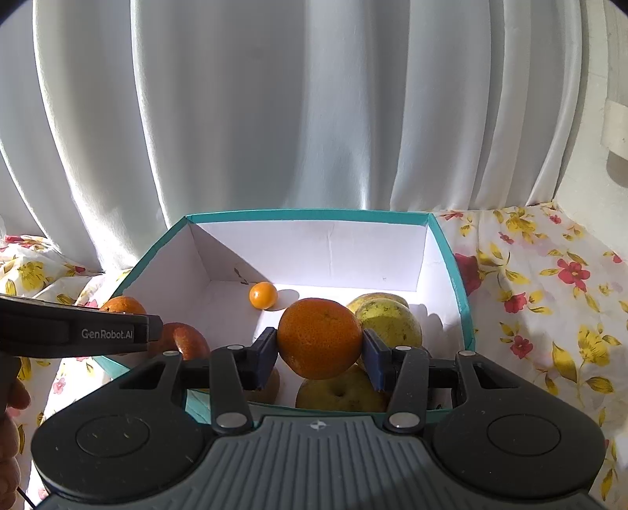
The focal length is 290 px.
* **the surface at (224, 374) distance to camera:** 7.6 cm
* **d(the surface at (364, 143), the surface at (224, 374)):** 36.5 cm
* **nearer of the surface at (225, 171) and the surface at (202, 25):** The surface at (202, 25)
